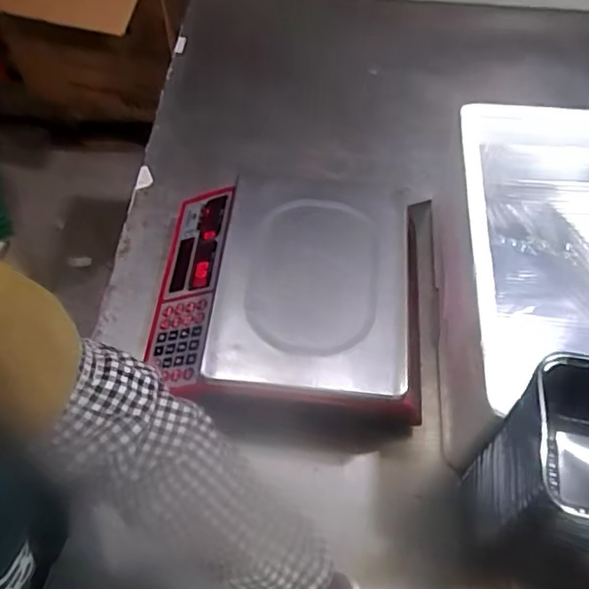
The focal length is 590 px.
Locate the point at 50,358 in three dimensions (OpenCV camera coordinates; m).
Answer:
(-0.146, 0.038, 0.351)

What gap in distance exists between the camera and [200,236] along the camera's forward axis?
79.4cm

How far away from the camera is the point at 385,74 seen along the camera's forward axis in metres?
1.065

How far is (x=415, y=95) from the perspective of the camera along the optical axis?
3.324 ft

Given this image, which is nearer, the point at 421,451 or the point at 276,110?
the point at 421,451

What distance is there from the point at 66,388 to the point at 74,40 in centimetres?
187.1

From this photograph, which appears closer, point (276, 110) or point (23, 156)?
point (276, 110)

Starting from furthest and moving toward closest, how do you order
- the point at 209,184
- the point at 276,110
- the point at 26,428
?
the point at 276,110 > the point at 209,184 > the point at 26,428

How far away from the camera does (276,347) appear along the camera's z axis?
64.4 centimetres

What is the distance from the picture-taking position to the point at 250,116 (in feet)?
3.391

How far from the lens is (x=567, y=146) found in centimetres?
76.8

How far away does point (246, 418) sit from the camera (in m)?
0.691

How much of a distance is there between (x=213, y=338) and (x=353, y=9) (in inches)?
34.10

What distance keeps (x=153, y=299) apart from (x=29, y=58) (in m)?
1.623

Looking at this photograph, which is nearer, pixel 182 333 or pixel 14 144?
pixel 182 333

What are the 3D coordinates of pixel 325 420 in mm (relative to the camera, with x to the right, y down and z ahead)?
(36, 147, 689)

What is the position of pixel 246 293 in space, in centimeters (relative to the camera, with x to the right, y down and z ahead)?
(-5.6, -0.2, 68.5)

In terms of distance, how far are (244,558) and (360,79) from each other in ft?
3.005

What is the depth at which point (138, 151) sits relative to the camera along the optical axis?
2.131m

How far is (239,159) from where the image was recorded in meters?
0.894

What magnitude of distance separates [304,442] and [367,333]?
0.494 ft

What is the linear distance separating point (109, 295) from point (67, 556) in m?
0.336

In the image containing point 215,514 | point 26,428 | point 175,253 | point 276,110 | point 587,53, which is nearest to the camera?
point 26,428
